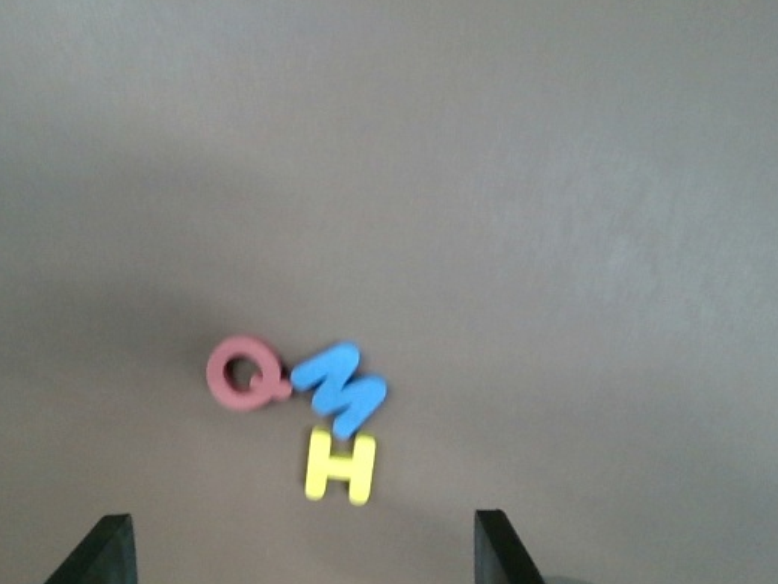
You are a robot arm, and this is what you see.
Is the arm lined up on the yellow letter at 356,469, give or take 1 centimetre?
no
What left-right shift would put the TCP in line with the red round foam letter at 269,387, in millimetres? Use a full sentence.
Laterally, the red round foam letter at 269,387 lies away from the gripper tips by 21 millimetres left.
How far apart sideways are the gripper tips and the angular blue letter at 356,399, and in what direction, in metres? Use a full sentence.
For the fingers to line up with the angular blue letter at 356,399, the hand should shift 0.017 metres right.
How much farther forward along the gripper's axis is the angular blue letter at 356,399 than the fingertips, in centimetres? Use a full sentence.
The approach-axis offset between the TCP and the angular blue letter at 356,399 is 9.3 centimetres.
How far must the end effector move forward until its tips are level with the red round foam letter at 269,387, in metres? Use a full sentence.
In the pointing direction, the distance still to close between the jaws and the red round foam letter at 269,387 is 0.092 metres.
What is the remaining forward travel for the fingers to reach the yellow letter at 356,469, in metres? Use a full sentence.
The gripper's remaining advance to be level with the yellow letter at 356,469 is 0.096 metres.
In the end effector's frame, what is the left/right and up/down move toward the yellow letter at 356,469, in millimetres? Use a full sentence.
To center the yellow letter at 356,469 on the tool axis, the gripper moves 17 millimetres right and 24 millimetres down.
